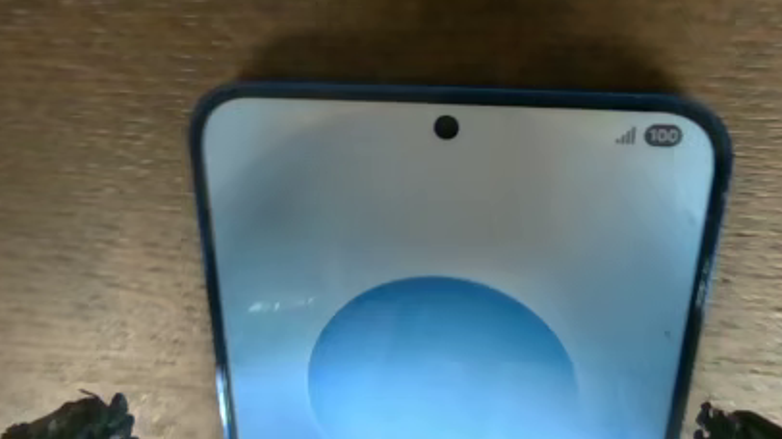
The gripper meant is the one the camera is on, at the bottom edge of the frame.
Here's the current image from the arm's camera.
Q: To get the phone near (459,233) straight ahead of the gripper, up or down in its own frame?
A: up
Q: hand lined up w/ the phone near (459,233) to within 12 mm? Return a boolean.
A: false
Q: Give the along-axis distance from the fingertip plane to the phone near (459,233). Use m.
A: 0.011 m
